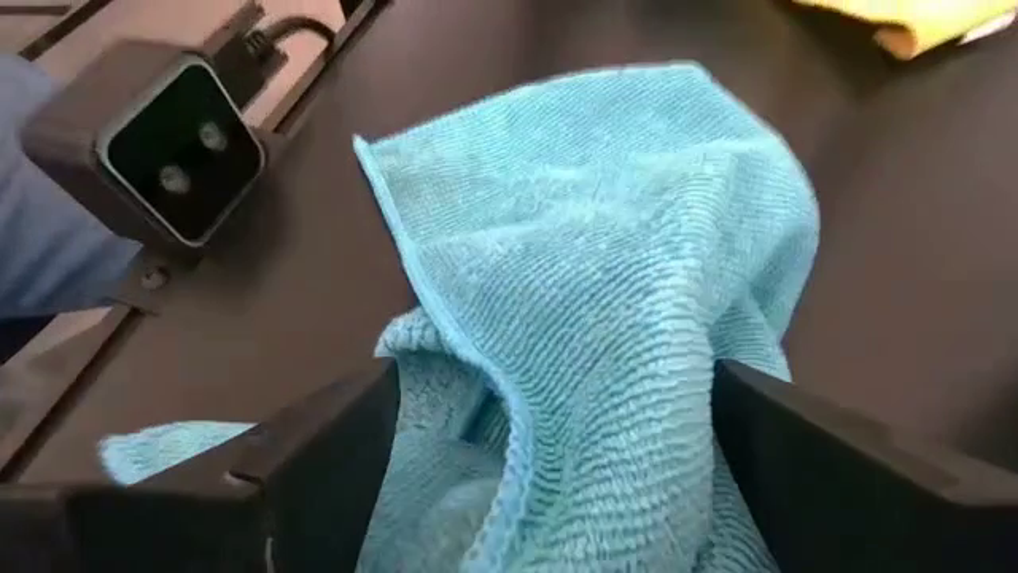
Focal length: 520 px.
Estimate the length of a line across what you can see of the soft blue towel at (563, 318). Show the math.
Real span ≈ 10.2 cm
Edge pixels: (398, 318), (789, 318)
Span in the image = 789 − 398 = 391 px
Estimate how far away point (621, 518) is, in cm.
7.3
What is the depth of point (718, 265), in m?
0.108
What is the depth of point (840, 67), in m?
0.217
